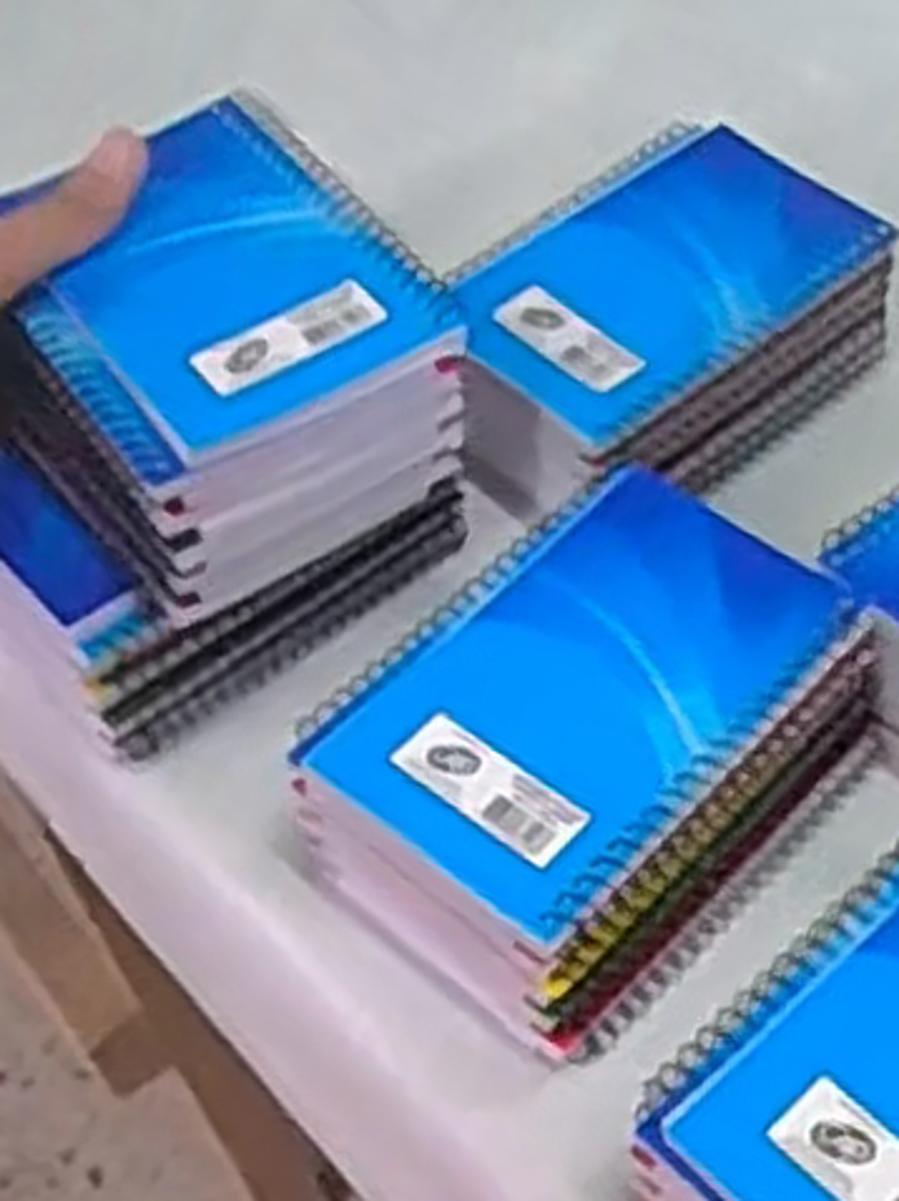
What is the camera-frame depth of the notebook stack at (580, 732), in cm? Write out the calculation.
Edge pixels: (755, 534), (409, 953)
True span across the view ~ 14.6 cm
Span in pixels = sqrt((755 - 409)**2 + (953 - 534)**2) = 543 px
Focal length ~ 1850 px
Depth = focal length * true span / span in pixels = 1850 * 14.6 / 543 = 49.7 cm
